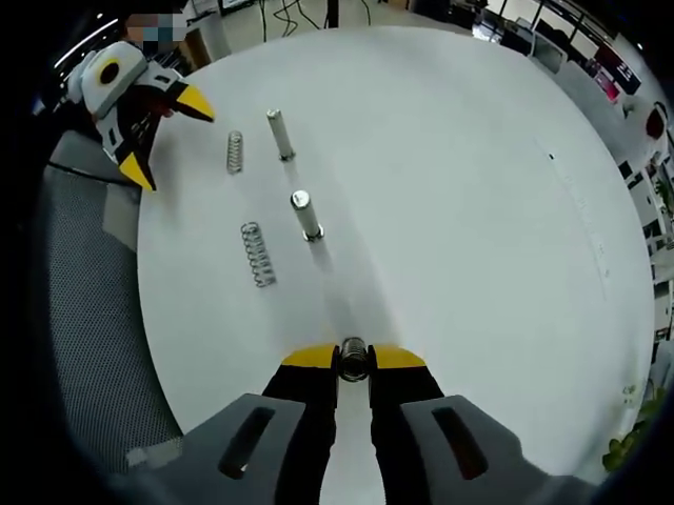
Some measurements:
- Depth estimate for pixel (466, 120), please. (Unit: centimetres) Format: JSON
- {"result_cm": 22.6}
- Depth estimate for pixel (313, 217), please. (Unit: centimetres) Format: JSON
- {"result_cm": 14.4}
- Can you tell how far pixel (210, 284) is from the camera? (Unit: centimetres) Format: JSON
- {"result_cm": 16.6}
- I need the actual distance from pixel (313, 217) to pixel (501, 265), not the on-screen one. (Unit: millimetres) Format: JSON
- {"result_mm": 170}
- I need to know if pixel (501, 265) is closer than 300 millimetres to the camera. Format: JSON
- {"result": true}
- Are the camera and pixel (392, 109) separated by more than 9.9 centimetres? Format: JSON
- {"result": true}
